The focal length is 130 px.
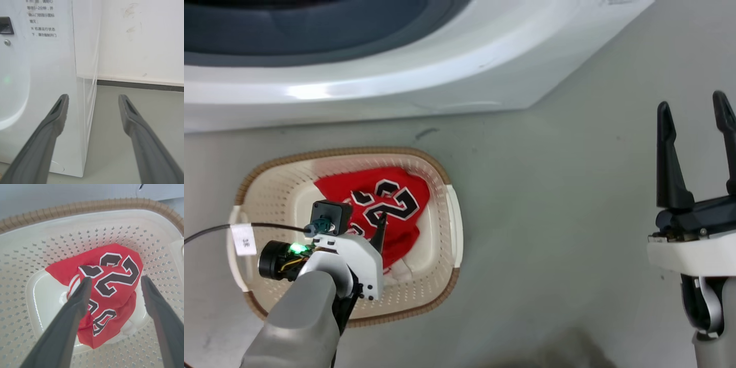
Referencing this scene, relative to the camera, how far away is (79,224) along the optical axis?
167 mm

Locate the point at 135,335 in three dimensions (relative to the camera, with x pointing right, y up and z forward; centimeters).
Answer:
(8.9, -12.4, 25.4)

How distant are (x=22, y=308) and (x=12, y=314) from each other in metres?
0.025

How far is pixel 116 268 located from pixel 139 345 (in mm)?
153

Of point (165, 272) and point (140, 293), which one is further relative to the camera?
point (140, 293)

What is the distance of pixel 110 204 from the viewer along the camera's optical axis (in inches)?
5.50

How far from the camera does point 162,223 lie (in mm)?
150

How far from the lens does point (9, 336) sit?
0.232 m

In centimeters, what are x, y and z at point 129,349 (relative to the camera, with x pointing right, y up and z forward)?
(6.8, -13.7, 22.8)

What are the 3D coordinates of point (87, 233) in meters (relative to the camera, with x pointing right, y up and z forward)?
(-0.007, 0.063, 0.192)

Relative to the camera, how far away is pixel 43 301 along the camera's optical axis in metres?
0.293

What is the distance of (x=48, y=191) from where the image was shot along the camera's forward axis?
19.2 cm

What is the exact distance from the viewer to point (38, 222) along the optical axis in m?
0.151

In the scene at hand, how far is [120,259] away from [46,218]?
0.119 meters

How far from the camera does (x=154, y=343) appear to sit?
0.206m

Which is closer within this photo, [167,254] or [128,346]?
[167,254]

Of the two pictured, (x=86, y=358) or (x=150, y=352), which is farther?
(x=86, y=358)

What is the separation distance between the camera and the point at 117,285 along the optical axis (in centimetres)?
19.9

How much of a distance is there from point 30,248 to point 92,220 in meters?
0.102

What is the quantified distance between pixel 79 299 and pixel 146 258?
185 mm

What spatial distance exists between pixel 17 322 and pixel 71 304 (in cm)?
21.6
